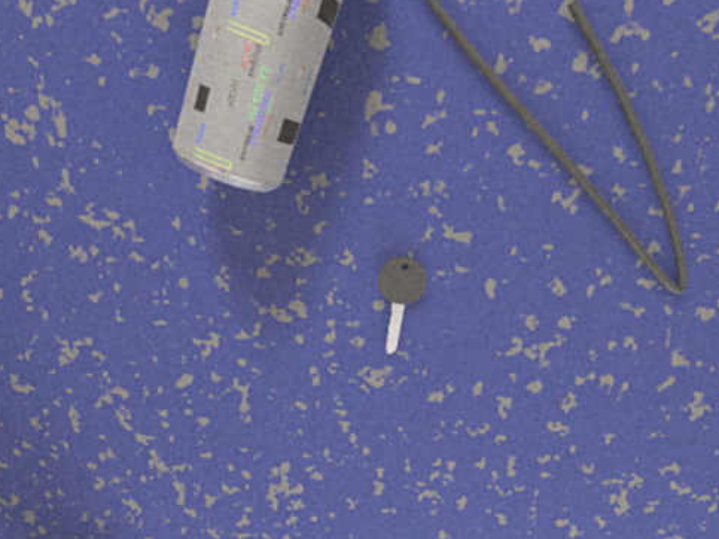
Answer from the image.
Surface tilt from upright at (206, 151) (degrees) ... 83 deg
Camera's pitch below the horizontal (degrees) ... 75 deg
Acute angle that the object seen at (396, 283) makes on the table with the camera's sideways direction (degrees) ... 82 deg
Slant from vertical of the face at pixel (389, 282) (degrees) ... 90 deg
